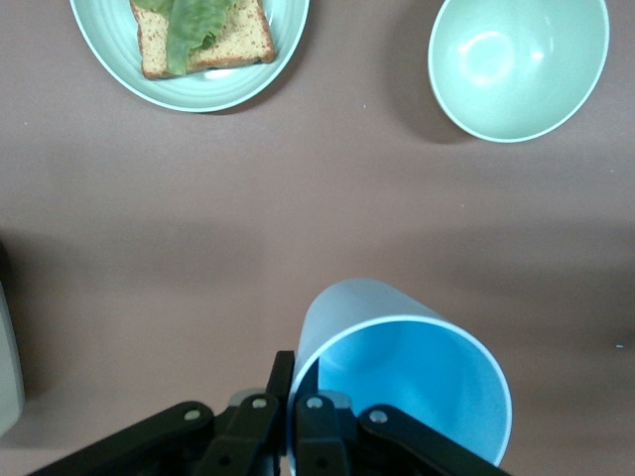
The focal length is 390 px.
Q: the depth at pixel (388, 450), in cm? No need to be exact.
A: 10
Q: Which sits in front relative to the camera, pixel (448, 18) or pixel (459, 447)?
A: pixel (459, 447)
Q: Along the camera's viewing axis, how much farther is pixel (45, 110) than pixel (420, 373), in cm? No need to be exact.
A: 17
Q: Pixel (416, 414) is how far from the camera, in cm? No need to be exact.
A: 18
